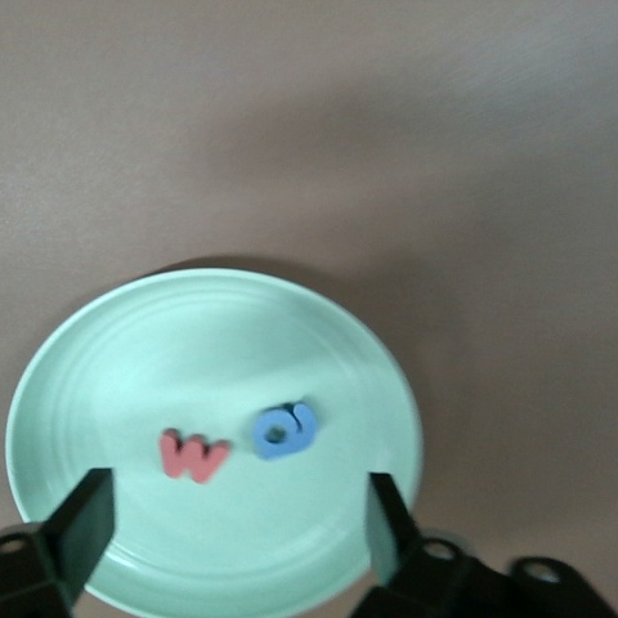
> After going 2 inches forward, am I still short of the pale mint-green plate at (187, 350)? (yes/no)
yes
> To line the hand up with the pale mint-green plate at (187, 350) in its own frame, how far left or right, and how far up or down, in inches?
It's 1.3 inches to the left and 1.4 inches up.
